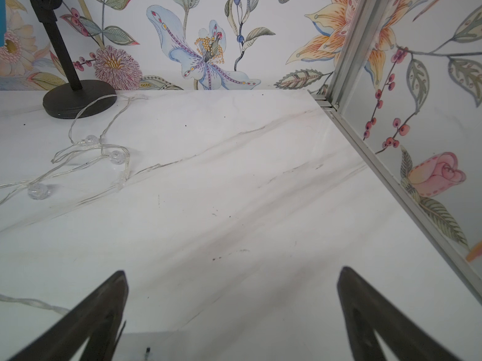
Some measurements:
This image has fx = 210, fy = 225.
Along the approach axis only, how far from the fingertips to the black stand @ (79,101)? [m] 0.284 m
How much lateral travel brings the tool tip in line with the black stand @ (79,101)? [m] 0.249 m left
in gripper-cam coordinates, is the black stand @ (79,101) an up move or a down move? Up
